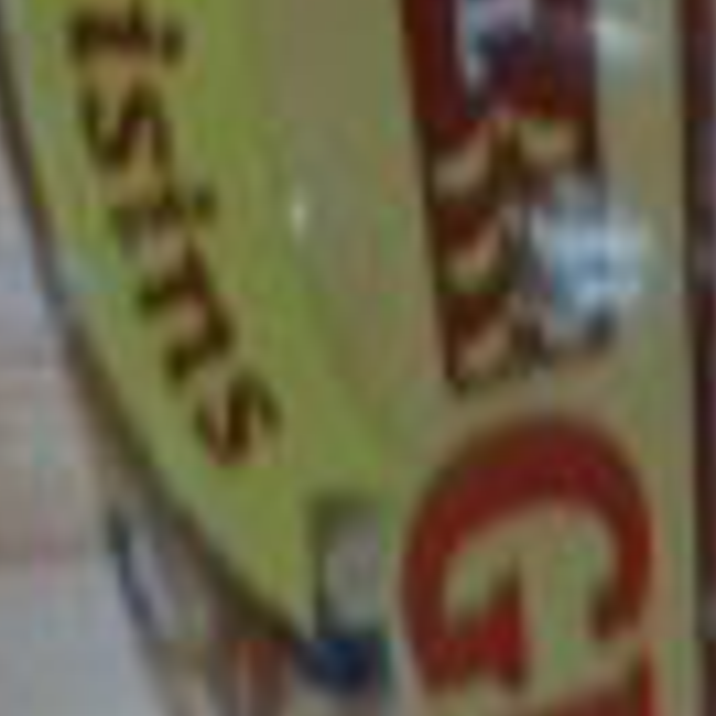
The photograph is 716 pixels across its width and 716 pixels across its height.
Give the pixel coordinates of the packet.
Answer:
(395,482)

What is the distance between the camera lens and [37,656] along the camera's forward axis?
24.7cm

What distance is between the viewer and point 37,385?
22.4cm

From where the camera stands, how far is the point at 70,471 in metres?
0.231

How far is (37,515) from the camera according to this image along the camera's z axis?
23.5cm

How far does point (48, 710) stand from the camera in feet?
0.825
